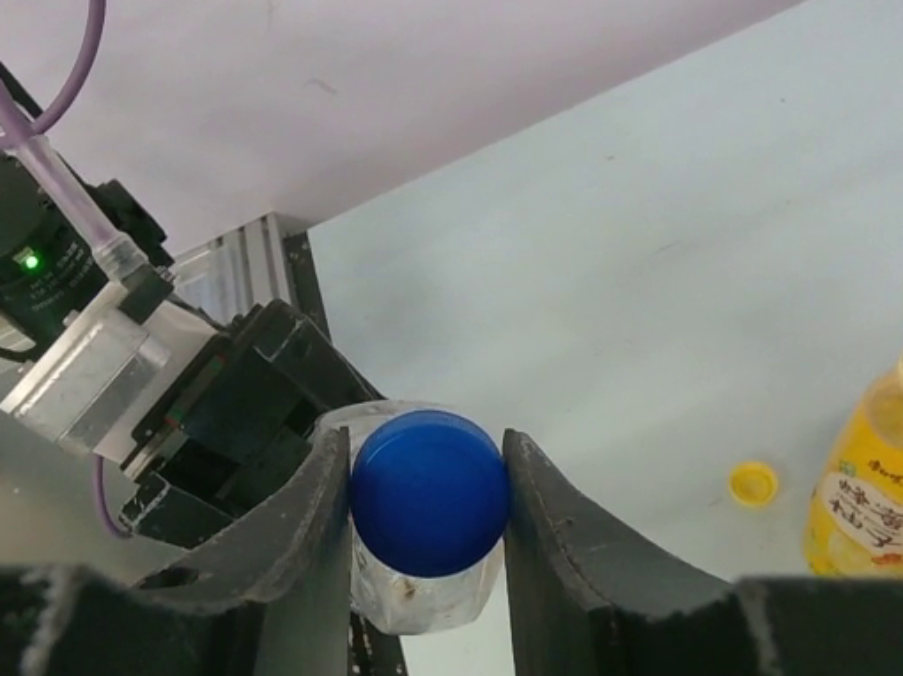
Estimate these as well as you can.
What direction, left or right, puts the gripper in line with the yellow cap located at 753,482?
Right

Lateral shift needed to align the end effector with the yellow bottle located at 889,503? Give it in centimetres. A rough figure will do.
Right by 20 cm

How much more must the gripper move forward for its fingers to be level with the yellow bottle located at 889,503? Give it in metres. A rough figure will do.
0.06 m

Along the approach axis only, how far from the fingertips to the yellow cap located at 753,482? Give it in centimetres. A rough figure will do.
15 cm

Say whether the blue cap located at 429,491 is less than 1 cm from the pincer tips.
No

